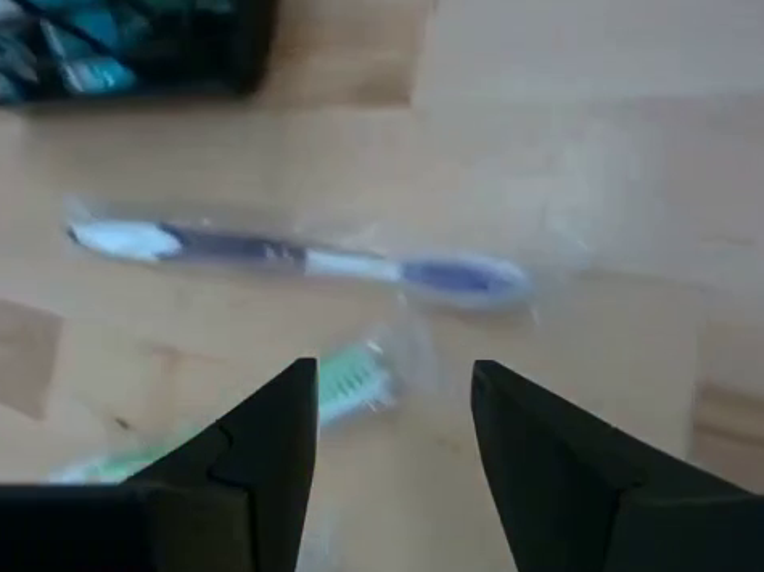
Measured left/right from the fingertips, the toothbrush located at [472, 281] sits 2.3 centimeters to the right.
For the fingertips to be even with the toothbrush located at [472, 281], the arm must advance 3.6 centimeters.
In the wrist camera image, the vertical offset of the toothbrush located at [472, 281] from the gripper's pointing line is 0.9 centimeters up.
